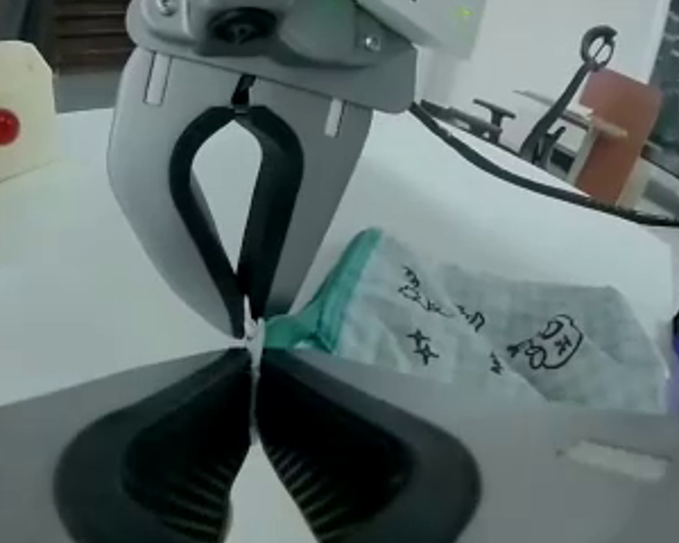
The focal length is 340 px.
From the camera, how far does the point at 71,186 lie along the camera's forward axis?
0.21 metres

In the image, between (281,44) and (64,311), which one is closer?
(281,44)

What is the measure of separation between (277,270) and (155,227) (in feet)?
0.17

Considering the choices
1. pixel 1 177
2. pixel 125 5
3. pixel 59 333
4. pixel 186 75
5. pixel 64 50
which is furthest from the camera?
pixel 125 5

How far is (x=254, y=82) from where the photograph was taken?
0.10 meters

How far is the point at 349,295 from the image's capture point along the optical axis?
18.5 cm

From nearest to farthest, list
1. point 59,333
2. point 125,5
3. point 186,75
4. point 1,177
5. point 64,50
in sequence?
point 186,75 < point 59,333 < point 1,177 < point 64,50 < point 125,5

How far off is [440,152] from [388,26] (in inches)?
15.32

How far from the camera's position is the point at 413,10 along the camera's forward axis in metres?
0.09

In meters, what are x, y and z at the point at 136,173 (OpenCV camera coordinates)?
(-0.069, -0.032, 0.099)

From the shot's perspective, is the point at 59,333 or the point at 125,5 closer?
the point at 59,333

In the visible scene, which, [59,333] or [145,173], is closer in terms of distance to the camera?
[145,173]

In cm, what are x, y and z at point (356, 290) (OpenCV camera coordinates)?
(0.9, 1.0, 18.9)

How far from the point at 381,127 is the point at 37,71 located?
1.470ft

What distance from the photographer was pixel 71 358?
13.4 centimetres

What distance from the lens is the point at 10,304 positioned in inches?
5.30

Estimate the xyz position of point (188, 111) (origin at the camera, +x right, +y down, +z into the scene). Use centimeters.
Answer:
(-4.9, -5.3, 9.8)

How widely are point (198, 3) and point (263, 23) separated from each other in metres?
0.02

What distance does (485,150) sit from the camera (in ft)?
1.73

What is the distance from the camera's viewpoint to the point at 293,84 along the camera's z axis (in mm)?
107

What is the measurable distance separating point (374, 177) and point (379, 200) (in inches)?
1.77

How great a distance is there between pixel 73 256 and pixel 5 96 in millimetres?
145

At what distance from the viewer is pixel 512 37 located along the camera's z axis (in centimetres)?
191.3
